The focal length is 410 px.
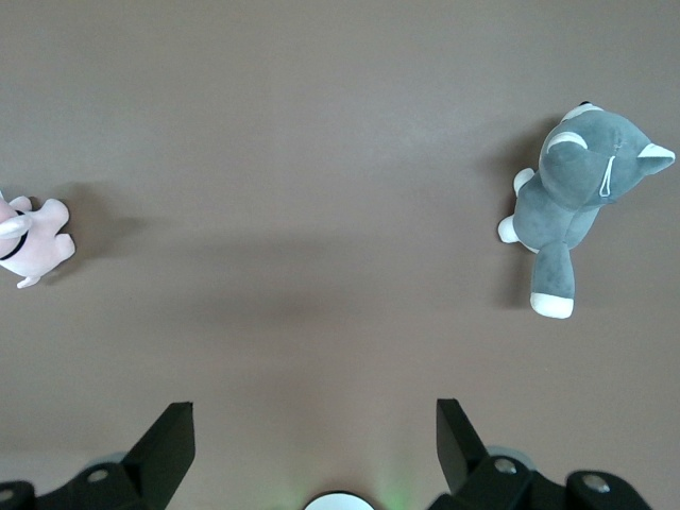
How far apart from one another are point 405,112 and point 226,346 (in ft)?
1.521

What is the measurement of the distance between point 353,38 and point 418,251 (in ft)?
1.057

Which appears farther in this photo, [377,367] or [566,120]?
[377,367]

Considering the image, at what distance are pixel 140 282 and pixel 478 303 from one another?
541 mm

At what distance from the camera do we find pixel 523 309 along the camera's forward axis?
2.124ft

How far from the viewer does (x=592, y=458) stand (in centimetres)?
69.4

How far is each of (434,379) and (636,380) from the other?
0.330m

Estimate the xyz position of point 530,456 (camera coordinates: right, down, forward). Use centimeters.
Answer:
(32.2, 34.2, 69.7)

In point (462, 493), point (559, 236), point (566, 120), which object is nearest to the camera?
point (462, 493)

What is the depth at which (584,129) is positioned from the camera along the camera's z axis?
461 mm

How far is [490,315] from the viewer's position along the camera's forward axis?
0.651 metres

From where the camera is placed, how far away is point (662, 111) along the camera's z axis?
582 mm

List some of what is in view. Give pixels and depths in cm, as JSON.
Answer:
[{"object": "husky", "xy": [575, 197], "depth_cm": 49.1}, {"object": "puppy", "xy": [30, 242], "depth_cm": 58.2}]

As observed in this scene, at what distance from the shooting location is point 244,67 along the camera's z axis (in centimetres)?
59.2

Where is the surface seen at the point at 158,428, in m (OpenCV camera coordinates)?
(-0.058, 0.054, 0.128)

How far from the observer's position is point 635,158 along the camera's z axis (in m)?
0.455

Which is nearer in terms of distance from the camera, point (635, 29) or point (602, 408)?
point (635, 29)

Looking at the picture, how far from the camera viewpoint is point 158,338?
0.678 metres
